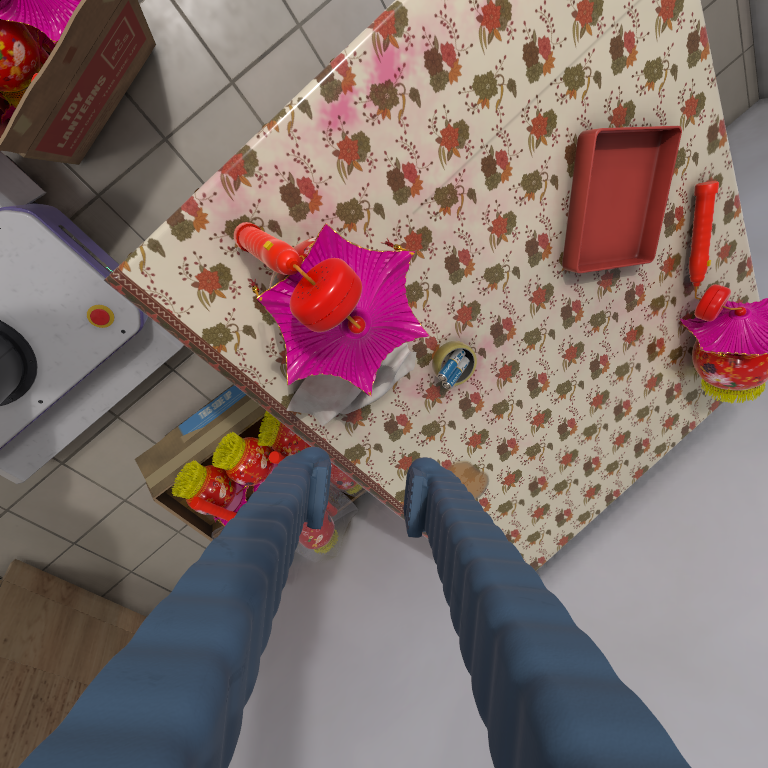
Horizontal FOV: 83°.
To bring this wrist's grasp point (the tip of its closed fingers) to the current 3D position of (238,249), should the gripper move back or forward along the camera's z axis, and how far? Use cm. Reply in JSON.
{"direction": "forward", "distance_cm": 13.8}

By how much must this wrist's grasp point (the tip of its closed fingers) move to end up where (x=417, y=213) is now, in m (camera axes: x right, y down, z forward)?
(0.048, -0.260, 0.185)

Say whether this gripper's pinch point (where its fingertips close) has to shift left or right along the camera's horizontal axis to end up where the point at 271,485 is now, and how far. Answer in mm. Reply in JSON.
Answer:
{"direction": "left", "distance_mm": 44}

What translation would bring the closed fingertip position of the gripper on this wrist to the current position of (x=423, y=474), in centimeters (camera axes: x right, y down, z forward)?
(3.6, -1.5, -2.2)

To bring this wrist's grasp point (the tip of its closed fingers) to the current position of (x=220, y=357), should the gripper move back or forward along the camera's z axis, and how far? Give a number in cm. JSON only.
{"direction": "forward", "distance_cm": 17.5}

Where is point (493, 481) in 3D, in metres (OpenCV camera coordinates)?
(0.175, 0.156, 0.693)

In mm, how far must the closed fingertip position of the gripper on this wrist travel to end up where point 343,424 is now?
265

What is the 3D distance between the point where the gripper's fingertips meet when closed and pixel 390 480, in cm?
33.3

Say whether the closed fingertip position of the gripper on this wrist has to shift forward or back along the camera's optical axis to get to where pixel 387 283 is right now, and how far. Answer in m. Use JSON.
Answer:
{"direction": "forward", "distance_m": 0.061}

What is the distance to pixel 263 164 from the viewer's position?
0.410 metres

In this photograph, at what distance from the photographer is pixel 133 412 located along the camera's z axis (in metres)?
1.204

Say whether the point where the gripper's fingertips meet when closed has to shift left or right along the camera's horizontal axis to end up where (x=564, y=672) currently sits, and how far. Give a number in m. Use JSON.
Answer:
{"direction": "right", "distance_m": 0.048}

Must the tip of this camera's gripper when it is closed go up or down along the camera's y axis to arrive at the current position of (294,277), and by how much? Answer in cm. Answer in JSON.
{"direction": "up", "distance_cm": 15.4}

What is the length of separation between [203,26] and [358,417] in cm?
96.2

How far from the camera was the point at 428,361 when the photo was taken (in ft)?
1.840

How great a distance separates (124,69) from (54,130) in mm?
227

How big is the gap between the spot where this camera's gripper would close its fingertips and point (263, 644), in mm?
168

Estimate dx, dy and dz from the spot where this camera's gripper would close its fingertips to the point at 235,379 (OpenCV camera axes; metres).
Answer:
(-0.156, -0.077, 0.192)

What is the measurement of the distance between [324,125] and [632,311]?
50.8 centimetres

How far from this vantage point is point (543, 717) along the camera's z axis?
0.078 meters
